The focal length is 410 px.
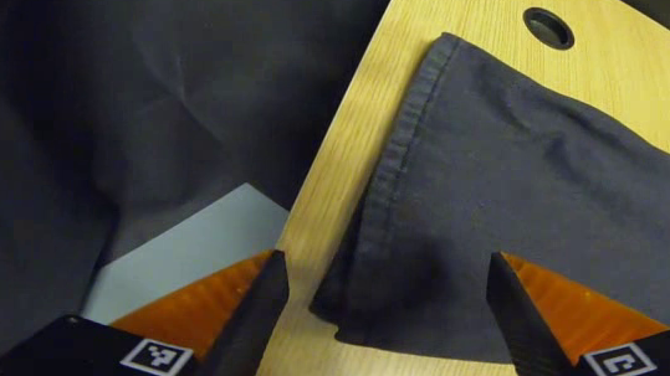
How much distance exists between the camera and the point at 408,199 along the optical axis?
191 millimetres

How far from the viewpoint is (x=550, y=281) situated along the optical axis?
0.118 m

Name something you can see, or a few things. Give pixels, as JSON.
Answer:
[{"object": "cuffs", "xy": [385, 178]}, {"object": "jeans", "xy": [564, 204]}]

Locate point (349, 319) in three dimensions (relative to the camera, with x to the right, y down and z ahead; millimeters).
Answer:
(5, 68, 172)

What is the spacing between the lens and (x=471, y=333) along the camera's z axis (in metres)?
0.175

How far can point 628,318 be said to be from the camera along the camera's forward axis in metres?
0.086

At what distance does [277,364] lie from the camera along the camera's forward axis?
16.5cm

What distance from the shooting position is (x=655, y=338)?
0.220 feet

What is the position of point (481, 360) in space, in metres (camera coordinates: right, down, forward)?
(0.066, 0.102, 0.172)

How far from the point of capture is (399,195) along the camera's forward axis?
19.0cm

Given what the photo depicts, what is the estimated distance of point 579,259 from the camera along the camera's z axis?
0.193 meters

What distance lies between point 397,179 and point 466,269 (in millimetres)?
62

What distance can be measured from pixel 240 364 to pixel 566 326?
0.089 meters

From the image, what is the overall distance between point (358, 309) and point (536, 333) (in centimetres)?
9.0

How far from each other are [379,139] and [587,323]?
15.0 centimetres
